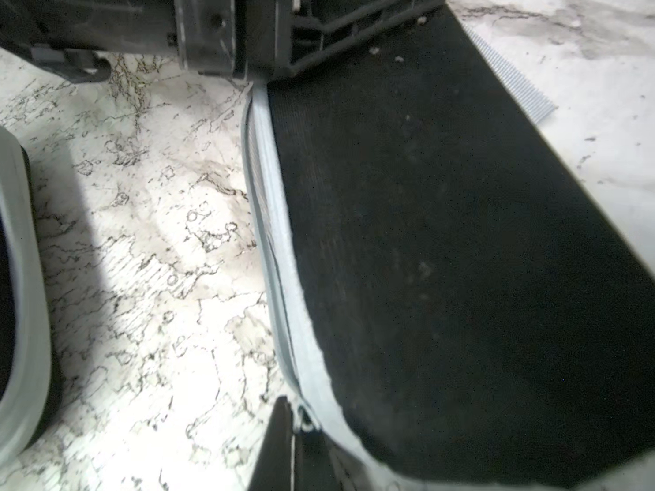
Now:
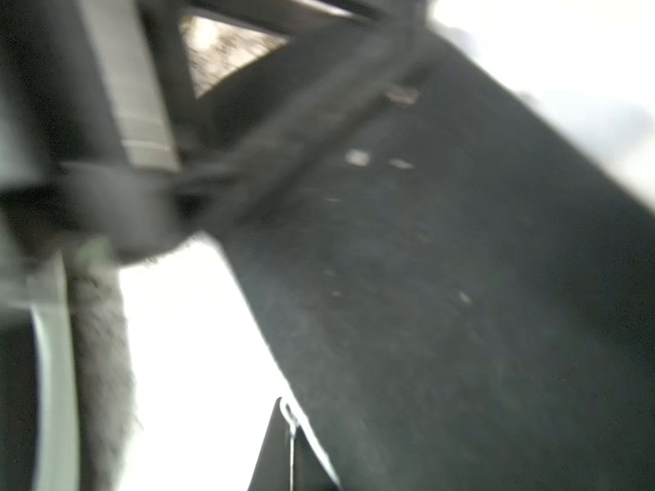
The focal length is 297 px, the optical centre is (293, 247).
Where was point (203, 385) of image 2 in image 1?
[188, 291]
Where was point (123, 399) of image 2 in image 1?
[107, 313]
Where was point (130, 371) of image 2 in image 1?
[113, 289]
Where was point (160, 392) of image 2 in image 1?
[146, 302]
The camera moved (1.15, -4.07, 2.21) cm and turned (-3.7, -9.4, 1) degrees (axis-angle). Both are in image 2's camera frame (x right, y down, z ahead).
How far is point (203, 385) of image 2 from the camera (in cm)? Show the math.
Match in image 1: (188, 291)
Lens distortion: small, but non-square pixels can throw off triangulation
Depth: about 11.8 cm
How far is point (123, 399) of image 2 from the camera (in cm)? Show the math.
Match in image 1: (107, 313)
Lens distortion: small, but non-square pixels can throw off triangulation
Depth: about 12.7 cm
